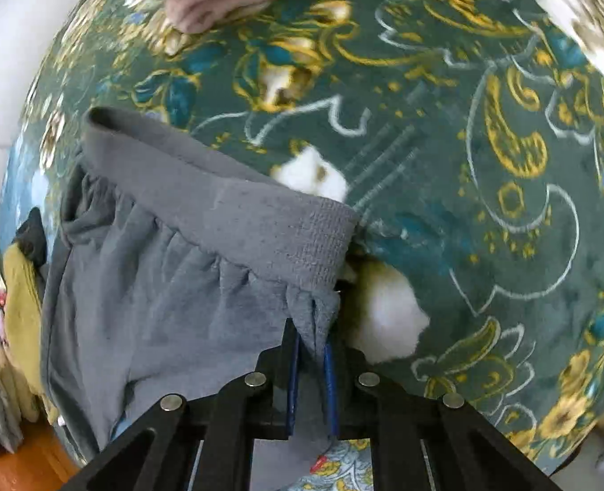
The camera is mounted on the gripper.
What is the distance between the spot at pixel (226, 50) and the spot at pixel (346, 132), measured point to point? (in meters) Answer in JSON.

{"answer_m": 0.128}

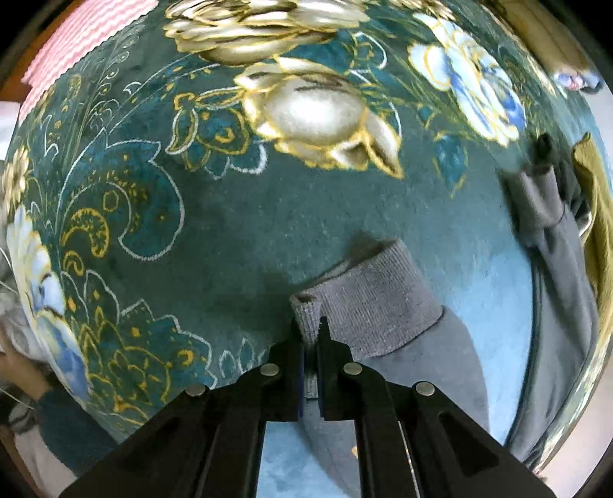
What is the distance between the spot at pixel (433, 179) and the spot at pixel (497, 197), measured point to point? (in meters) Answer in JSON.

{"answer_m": 0.072}

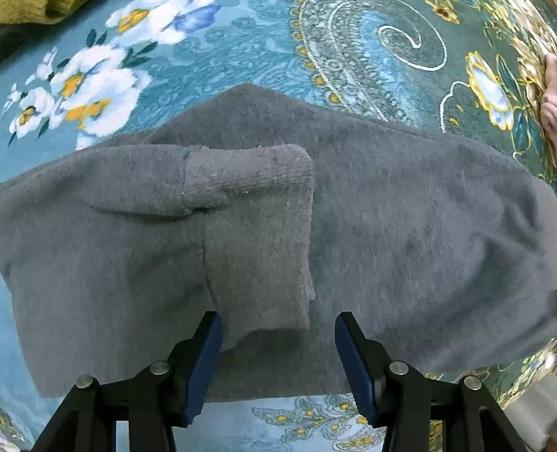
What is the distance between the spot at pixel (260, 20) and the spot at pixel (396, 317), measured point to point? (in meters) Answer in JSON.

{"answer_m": 0.185}

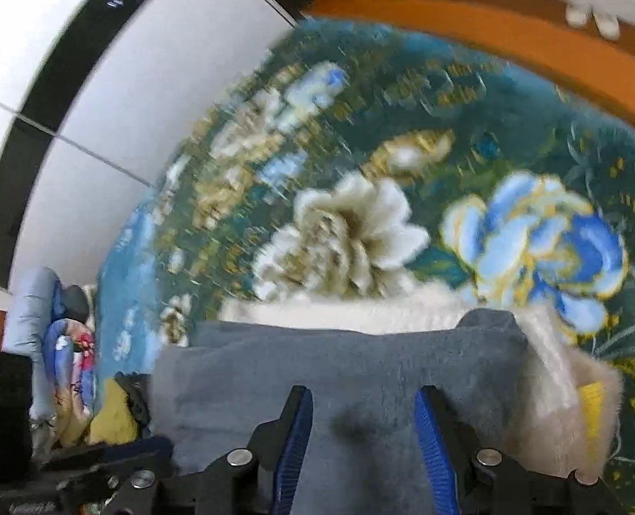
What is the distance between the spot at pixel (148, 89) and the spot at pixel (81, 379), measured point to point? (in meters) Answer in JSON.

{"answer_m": 1.281}

